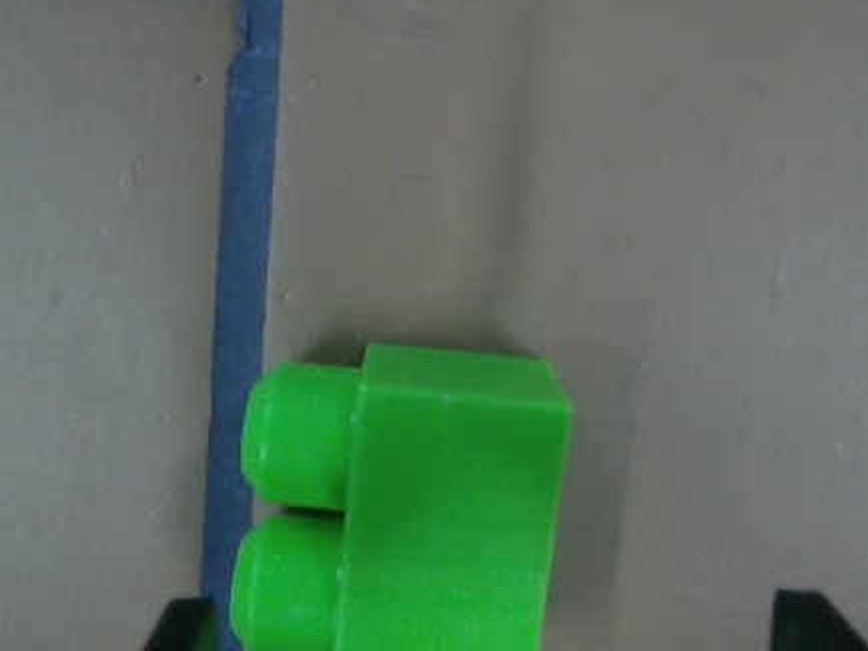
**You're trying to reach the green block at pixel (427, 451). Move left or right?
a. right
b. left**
b

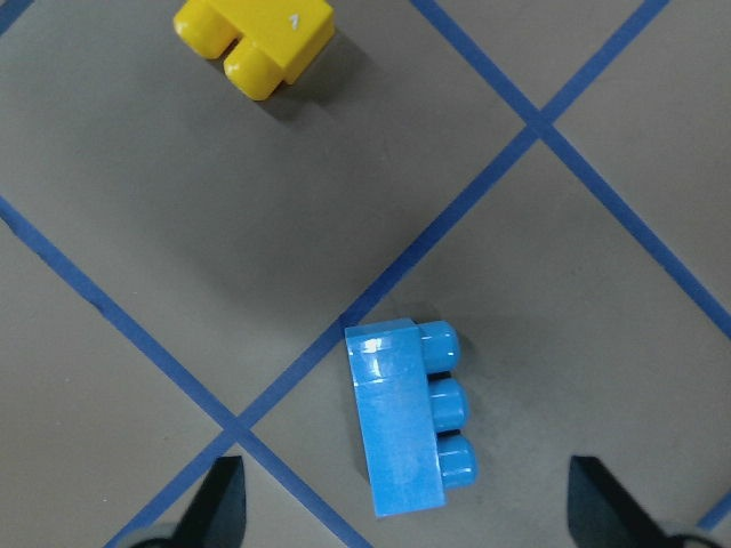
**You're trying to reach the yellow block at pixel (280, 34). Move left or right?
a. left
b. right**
a

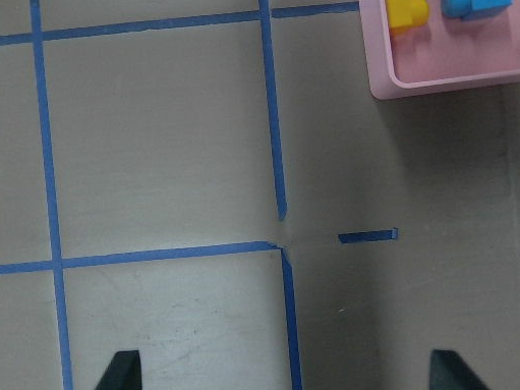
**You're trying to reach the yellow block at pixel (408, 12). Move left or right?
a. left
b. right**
b

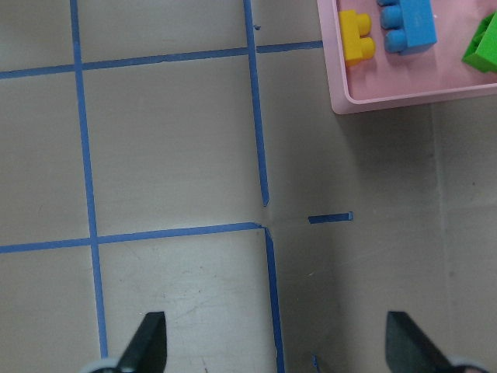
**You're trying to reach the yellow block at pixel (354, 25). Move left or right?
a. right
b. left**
a

